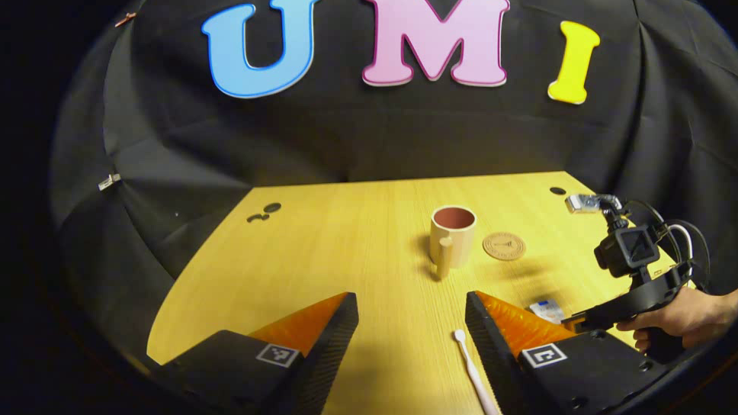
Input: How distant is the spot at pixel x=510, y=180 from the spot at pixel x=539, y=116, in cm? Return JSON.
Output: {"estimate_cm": 24.6}
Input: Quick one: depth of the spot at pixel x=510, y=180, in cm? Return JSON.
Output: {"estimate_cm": 65.2}
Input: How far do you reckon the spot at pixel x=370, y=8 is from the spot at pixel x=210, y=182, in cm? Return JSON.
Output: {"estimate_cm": 67.7}
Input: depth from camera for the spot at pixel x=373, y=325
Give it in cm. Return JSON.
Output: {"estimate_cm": 32.5}
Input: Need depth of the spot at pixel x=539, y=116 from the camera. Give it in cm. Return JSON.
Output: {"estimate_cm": 49.2}
